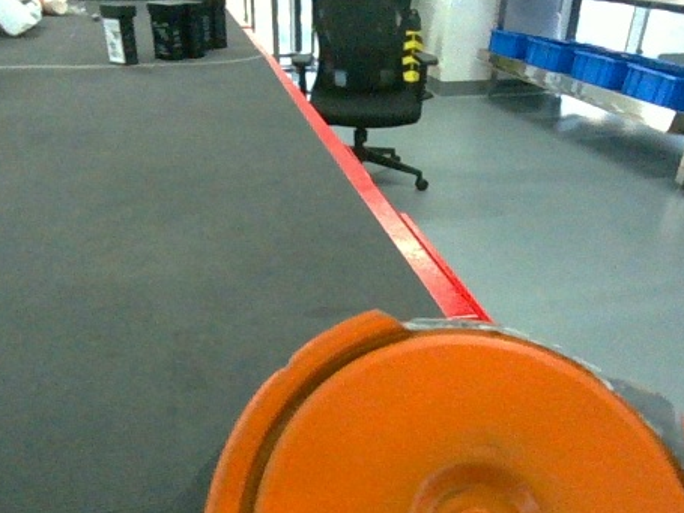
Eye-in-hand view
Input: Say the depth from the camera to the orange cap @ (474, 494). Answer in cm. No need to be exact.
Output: Around 7 centimeters.
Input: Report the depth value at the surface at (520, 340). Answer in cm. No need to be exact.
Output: I'd say 7 centimeters.
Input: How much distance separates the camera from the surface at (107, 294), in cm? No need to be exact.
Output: The camera is 55 centimeters from the surface at (107, 294).
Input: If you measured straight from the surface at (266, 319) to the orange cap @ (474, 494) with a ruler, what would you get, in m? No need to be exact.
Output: I'd say 0.46 meters.
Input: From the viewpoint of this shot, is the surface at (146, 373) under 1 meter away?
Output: Yes.
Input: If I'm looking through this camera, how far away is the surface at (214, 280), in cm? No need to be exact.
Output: Around 58 centimeters.
